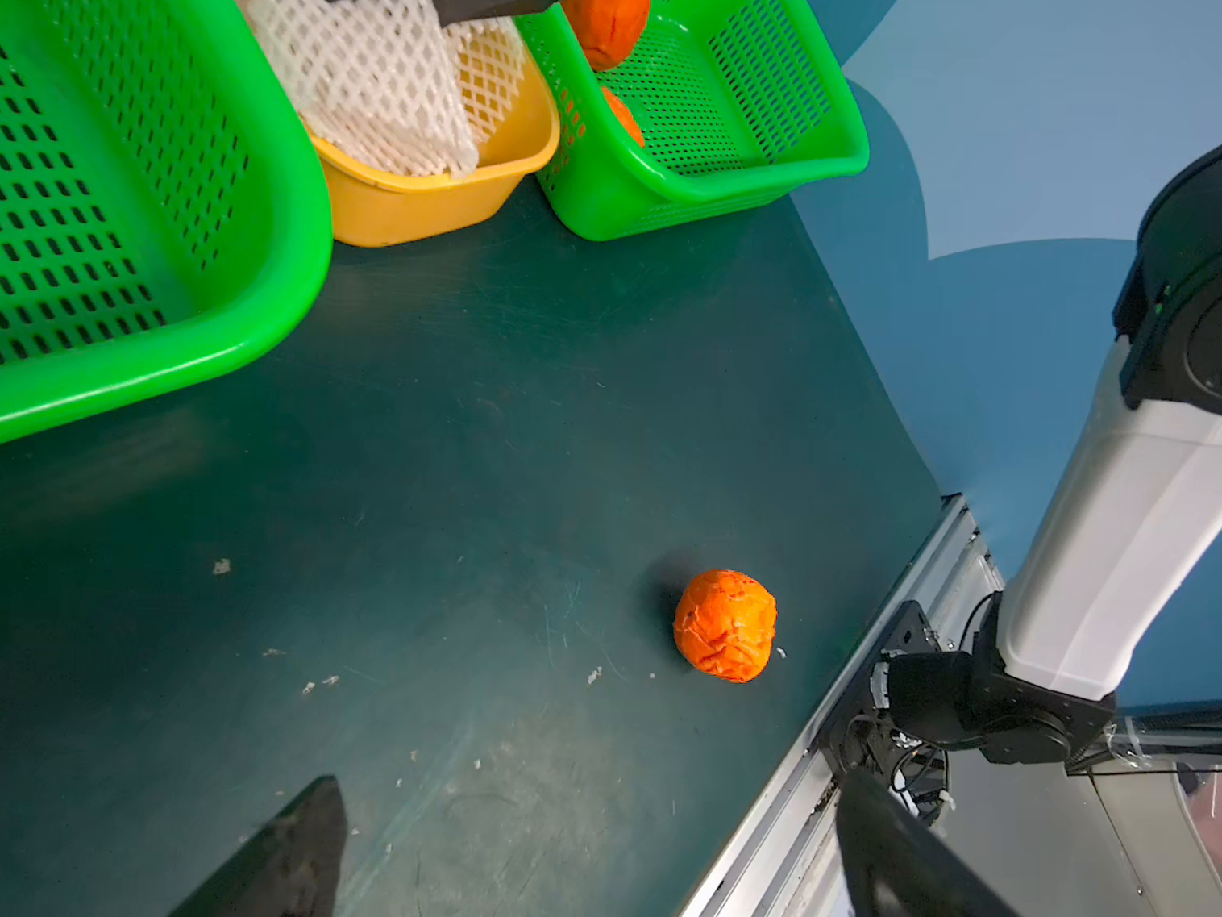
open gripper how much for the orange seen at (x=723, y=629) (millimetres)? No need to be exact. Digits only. 56
